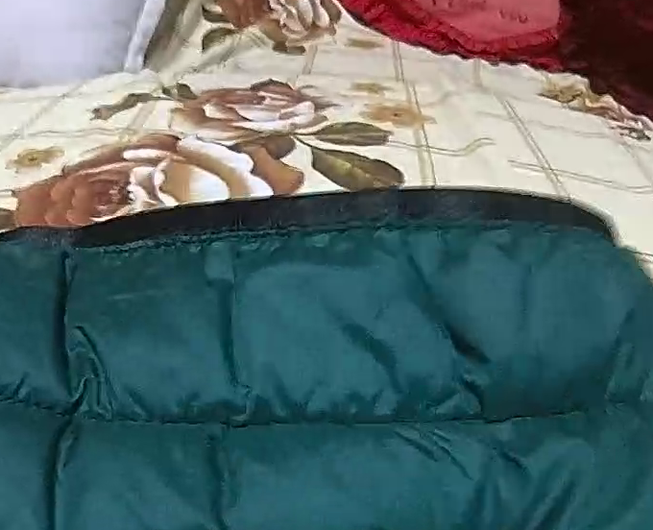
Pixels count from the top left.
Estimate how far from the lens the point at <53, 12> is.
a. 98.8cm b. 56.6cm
b
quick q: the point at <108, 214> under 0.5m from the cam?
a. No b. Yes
b
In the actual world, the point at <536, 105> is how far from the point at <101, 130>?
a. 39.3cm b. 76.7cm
a
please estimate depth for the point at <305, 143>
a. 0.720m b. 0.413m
b
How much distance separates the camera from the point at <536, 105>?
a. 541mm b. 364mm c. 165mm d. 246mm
a
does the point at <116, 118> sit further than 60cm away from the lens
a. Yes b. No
b
